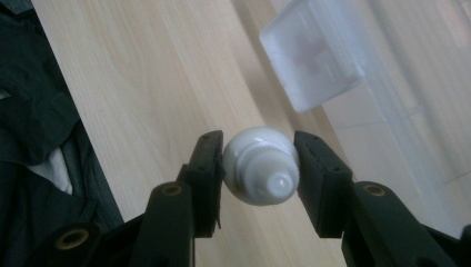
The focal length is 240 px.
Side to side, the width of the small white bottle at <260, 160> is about 3 centimeters.
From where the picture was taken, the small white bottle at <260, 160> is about 8 centimeters away.
